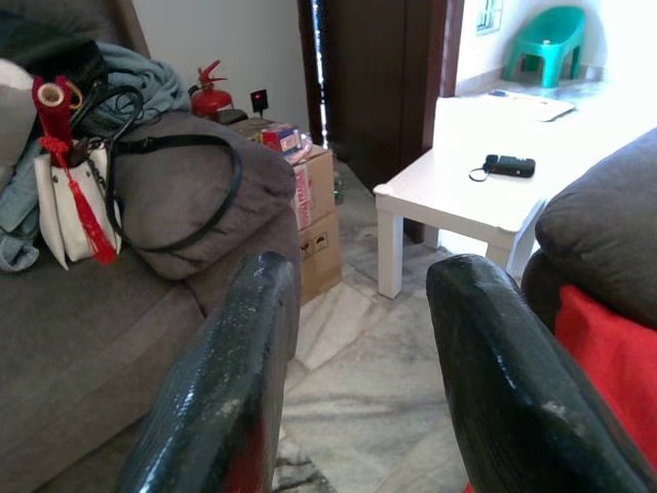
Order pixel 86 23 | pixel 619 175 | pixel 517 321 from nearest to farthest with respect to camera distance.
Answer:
pixel 517 321
pixel 619 175
pixel 86 23

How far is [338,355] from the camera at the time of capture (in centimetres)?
106.0

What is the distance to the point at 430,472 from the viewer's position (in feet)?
2.698

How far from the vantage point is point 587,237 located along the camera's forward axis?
0.504m

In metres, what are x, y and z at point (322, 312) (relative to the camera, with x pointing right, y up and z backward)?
(-0.023, -0.194, -1.184)

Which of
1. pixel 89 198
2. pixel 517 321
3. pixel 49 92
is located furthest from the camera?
pixel 89 198

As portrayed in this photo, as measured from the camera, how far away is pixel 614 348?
47.5 cm

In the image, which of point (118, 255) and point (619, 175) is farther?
point (118, 255)

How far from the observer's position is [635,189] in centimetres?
52.3

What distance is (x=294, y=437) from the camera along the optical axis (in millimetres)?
896

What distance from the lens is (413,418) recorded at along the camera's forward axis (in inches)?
35.99

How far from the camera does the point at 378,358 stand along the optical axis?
1047 millimetres

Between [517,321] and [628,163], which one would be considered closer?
[517,321]

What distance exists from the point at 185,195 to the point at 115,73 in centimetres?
40.9

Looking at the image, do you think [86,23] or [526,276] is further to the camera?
[86,23]

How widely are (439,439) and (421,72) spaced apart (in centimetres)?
91.0

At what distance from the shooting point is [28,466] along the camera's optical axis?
1.917 ft

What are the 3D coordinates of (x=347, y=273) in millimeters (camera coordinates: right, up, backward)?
(53, -92, -1312)

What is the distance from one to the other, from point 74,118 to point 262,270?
82.0 centimetres

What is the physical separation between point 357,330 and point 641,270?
742 mm

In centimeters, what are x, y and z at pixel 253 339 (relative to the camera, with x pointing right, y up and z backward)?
(-1.2, -1.5, -6.4)

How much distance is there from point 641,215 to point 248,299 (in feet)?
1.859
